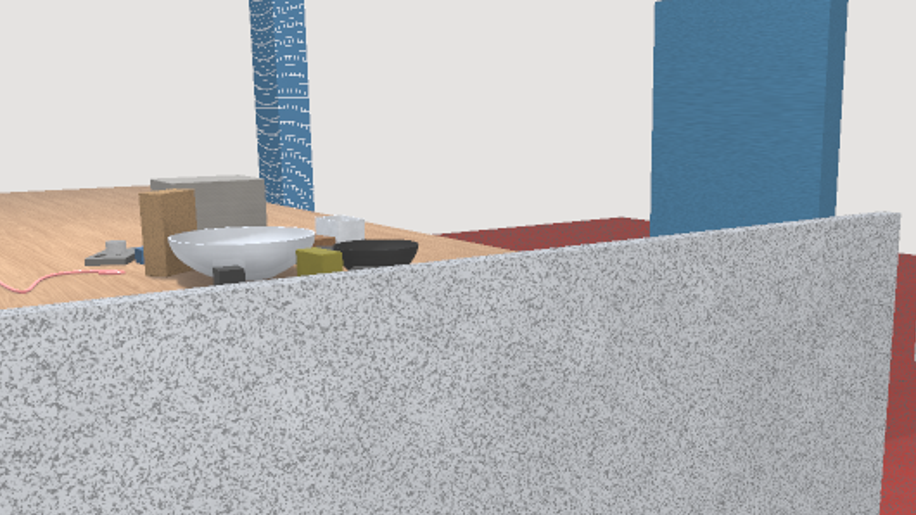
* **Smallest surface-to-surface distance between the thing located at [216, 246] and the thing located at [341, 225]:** 16.0 cm
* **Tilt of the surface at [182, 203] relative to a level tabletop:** 90 deg
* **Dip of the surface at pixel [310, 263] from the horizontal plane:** 89 deg
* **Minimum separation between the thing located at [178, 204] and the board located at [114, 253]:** 8.3 cm
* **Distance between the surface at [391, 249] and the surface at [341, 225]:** 28.5 cm
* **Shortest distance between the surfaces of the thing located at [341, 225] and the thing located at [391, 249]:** 17.8 cm
